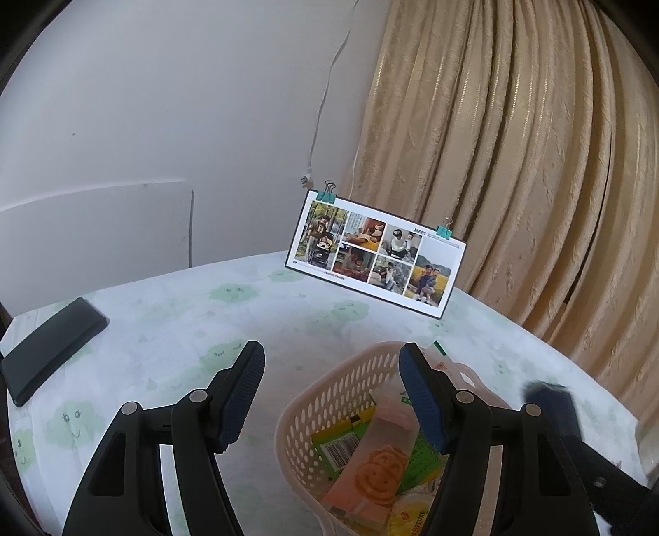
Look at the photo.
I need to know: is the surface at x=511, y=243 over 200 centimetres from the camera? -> No
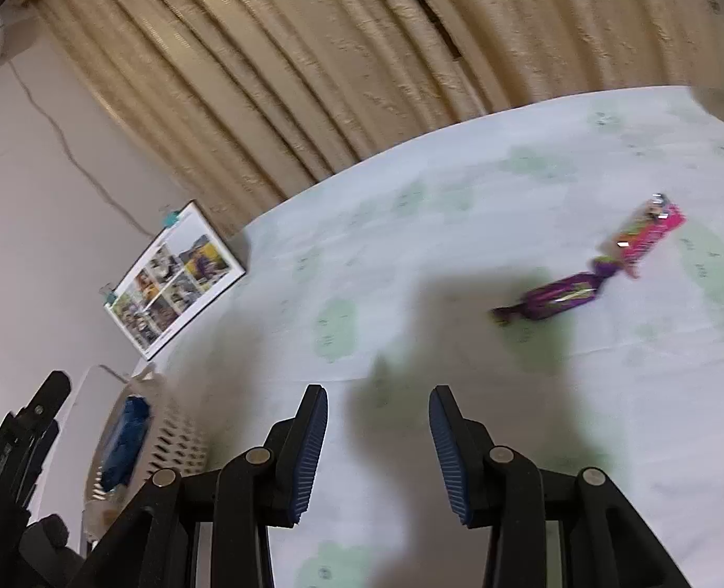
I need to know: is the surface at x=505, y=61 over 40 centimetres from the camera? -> Yes
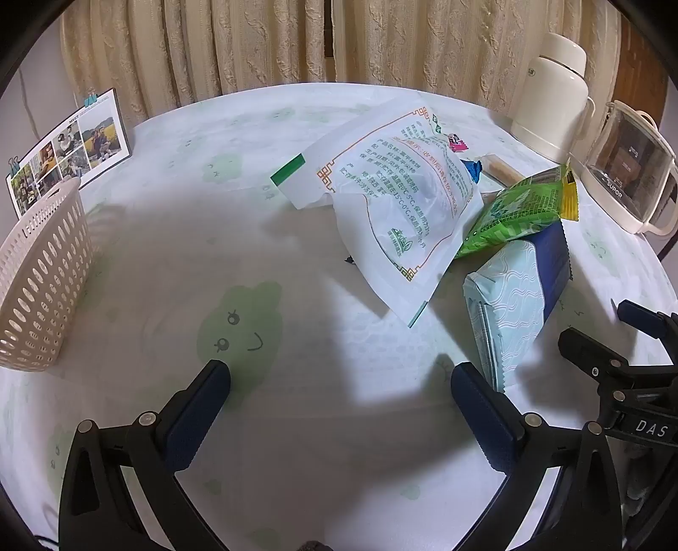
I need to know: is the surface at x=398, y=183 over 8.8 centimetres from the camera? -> Yes
